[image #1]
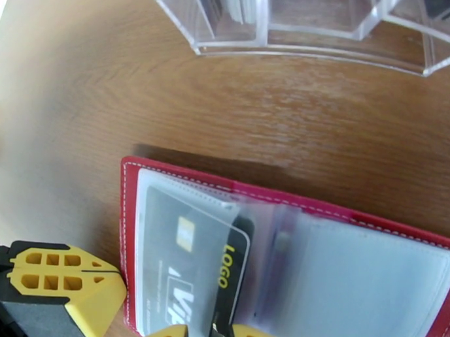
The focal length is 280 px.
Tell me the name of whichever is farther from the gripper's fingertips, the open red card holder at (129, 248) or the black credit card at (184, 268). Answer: The open red card holder
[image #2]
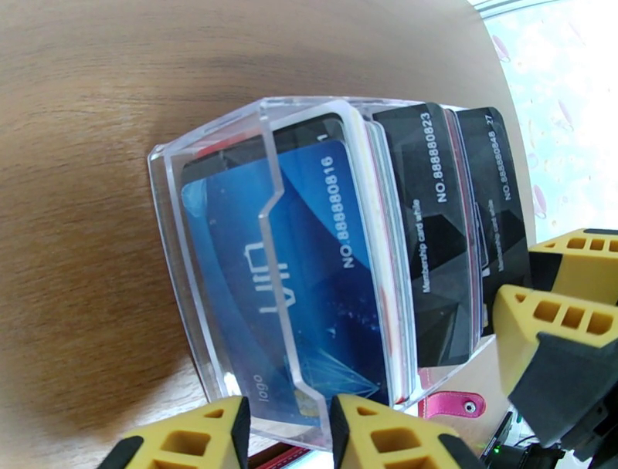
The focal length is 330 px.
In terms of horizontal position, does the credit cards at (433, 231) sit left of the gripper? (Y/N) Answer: N
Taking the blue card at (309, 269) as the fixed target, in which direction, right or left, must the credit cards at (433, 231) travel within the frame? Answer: Left
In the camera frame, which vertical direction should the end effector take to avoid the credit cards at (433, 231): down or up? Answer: Down
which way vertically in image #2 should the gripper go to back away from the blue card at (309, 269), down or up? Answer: Down
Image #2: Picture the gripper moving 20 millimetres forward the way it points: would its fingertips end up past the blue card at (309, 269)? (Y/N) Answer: Y
